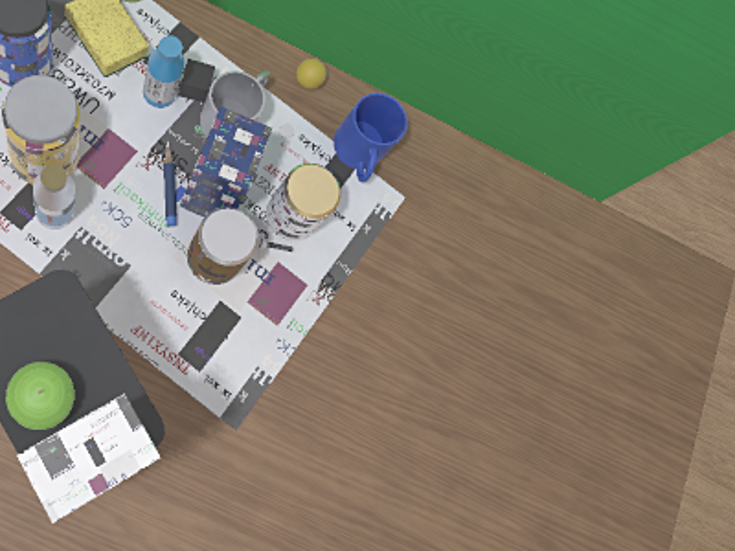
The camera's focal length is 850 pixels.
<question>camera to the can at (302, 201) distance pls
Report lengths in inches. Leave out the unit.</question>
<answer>41.5</answer>
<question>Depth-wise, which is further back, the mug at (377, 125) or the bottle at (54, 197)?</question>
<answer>mug</answer>
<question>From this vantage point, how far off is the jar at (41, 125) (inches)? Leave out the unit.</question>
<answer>36.3</answer>
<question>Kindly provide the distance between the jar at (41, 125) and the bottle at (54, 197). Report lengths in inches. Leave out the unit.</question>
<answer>3.4</answer>
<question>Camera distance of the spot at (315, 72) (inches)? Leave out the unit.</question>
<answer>46.6</answer>
